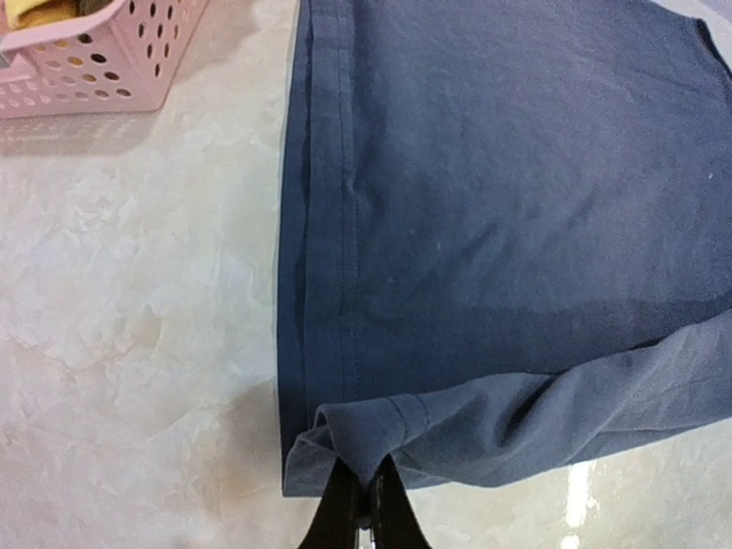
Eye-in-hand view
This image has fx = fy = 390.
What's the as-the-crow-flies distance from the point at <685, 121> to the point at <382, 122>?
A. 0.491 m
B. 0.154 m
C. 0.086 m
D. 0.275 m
D
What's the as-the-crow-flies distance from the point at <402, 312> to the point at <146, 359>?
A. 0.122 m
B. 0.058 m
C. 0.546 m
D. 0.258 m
A
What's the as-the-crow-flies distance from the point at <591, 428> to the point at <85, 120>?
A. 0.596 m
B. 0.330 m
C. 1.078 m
B
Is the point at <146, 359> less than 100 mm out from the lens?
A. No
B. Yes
A
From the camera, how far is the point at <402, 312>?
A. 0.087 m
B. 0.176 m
B
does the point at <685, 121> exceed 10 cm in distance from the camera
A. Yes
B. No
A
